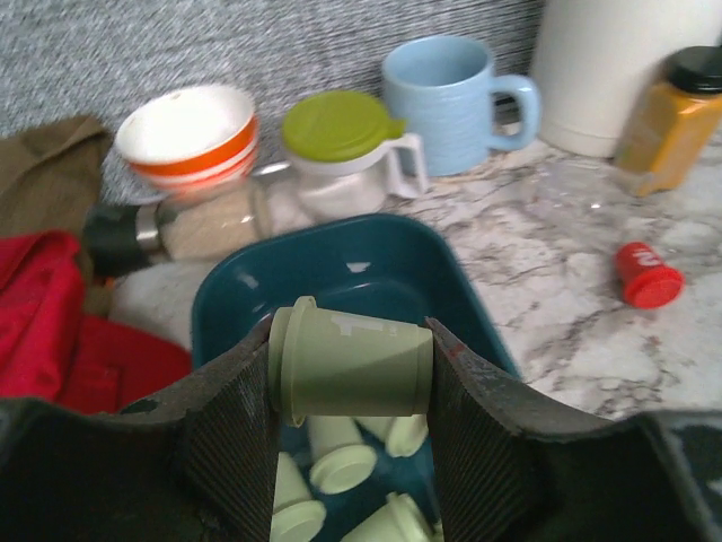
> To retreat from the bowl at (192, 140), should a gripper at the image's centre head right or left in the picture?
right
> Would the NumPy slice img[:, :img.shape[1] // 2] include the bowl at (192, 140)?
yes
